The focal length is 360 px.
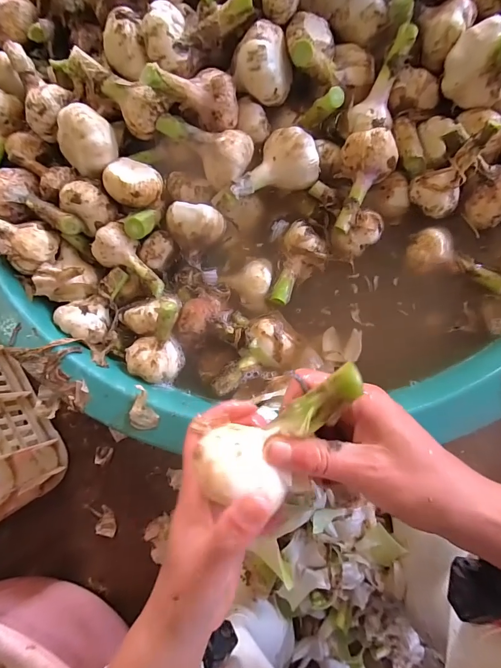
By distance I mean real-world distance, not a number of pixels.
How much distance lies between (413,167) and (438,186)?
0.101 ft

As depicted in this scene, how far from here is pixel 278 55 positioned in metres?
0.348

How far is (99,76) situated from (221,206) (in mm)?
164

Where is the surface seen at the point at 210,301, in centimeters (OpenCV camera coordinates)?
(-4.1, -3.4, 37.0)

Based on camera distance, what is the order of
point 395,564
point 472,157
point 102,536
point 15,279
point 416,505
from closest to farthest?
1. point 416,505
2. point 472,157
3. point 15,279
4. point 395,564
5. point 102,536

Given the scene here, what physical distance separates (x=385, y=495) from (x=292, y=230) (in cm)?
26.4

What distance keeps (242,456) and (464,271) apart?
29.0 cm

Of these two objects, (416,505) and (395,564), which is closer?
(416,505)

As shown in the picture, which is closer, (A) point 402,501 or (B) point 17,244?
(A) point 402,501

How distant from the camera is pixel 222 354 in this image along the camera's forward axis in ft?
1.200

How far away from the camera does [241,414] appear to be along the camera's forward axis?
25.5 cm

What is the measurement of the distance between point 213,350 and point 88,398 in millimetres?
124

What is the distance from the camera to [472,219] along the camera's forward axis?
0.351 metres

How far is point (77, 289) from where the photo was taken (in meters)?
0.368

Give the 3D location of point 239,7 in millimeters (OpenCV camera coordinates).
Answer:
(-10, -302, 333)

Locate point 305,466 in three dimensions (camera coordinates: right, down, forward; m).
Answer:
(0.031, 0.074, 0.201)

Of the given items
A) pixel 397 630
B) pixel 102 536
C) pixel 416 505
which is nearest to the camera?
pixel 416 505

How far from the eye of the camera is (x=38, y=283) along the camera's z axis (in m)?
0.355

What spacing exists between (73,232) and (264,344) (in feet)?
0.726

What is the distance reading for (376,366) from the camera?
36.5 centimetres

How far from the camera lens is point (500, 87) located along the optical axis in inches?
12.96

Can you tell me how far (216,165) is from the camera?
0.350m

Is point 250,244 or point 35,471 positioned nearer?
point 250,244
